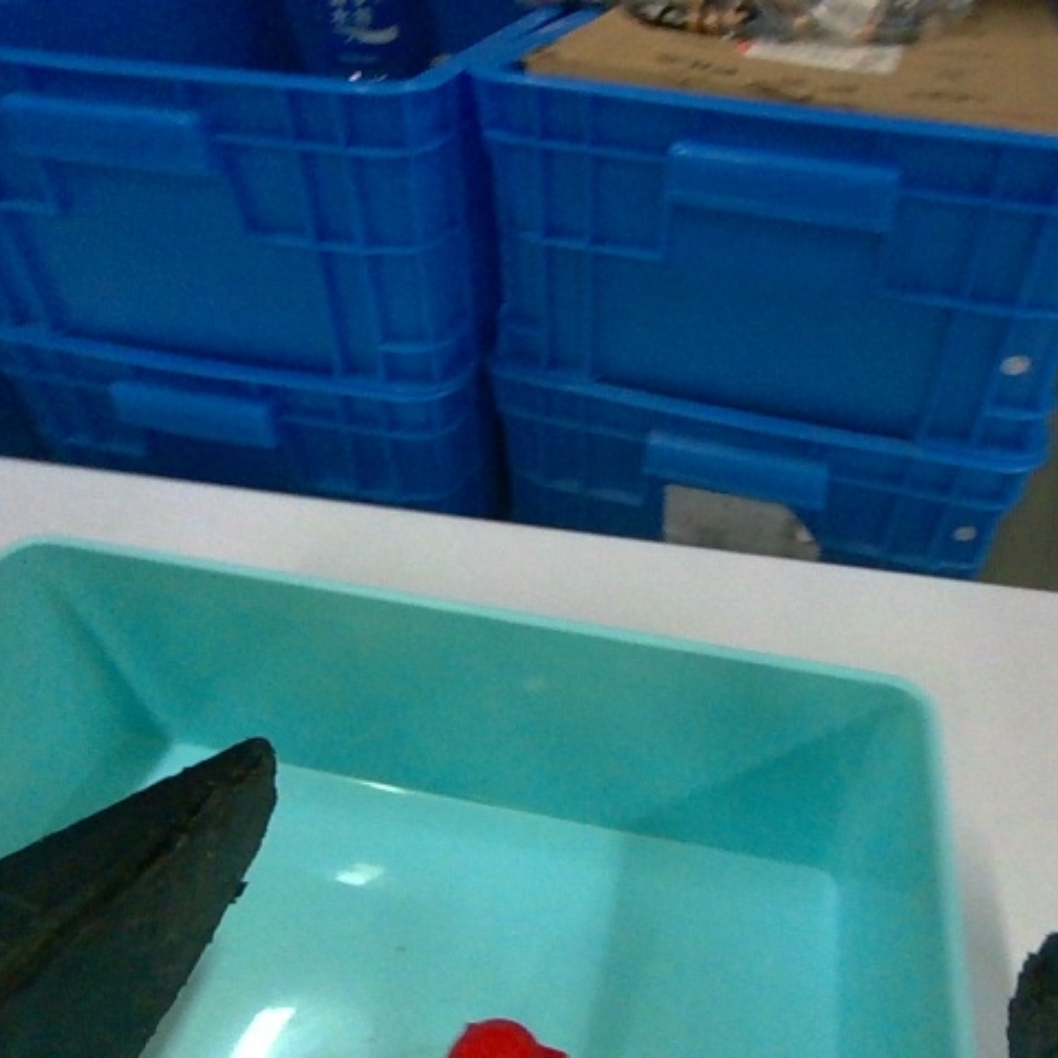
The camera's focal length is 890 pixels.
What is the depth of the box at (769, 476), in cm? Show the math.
Actual size ≈ 30.9 cm
Opposite edges: (507, 444), (1012, 506)
Size in the image = √((1012 - 507)² + (506 - 444)²) = 509 px
Depth = focal length × actual size / size in the image = 890 × 30.9 / 509 = 54.0 cm
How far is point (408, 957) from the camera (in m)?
0.291
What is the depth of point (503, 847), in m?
0.317
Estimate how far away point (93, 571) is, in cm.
28.9
